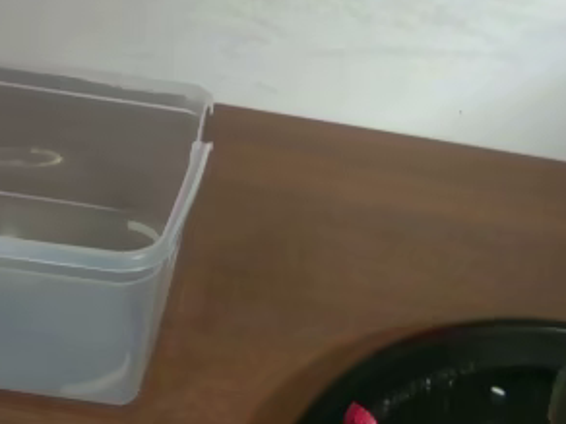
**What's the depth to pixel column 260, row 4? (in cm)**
Close to 57.0 cm.

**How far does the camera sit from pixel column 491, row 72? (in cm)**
Maybe 58.7 cm.

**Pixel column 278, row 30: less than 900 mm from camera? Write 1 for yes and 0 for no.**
1

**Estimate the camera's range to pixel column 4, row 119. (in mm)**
Estimated at 392 mm.

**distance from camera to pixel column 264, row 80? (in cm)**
The depth is 60.8 cm.

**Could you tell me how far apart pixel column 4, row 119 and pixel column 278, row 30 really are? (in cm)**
They're about 27.9 cm apart.

